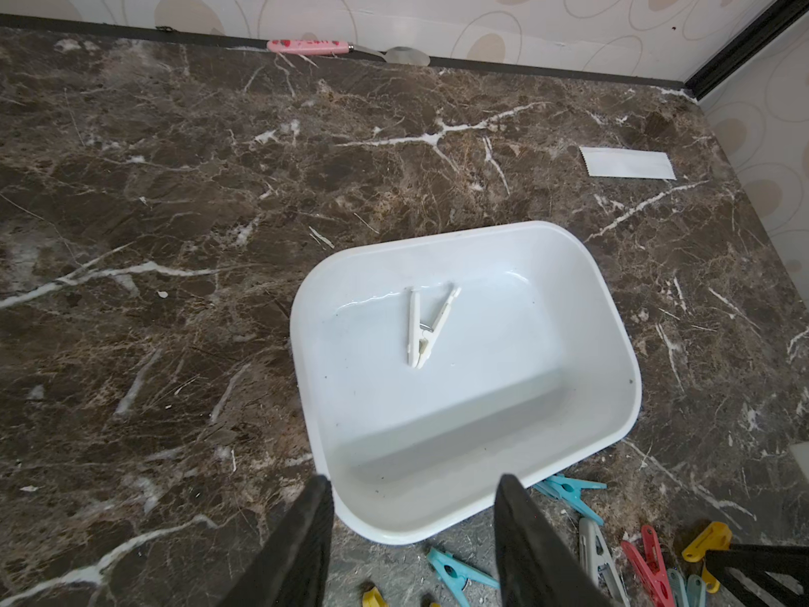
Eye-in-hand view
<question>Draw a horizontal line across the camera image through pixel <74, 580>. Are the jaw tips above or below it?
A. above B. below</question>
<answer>A</answer>
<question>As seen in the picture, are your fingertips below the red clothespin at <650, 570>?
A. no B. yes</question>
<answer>A</answer>
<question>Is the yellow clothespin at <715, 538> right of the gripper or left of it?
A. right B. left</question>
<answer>A</answer>
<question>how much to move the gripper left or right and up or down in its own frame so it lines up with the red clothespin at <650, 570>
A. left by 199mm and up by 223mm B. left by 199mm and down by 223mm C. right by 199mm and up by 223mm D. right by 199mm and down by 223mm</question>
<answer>D</answer>
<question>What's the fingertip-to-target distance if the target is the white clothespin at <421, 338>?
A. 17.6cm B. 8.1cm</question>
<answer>A</answer>
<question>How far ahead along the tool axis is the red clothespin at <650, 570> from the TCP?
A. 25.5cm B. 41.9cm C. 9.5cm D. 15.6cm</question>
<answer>C</answer>
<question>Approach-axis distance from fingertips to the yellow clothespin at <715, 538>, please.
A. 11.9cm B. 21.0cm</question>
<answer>A</answer>
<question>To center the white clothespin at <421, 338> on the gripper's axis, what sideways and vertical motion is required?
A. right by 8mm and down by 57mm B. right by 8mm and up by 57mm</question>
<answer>A</answer>
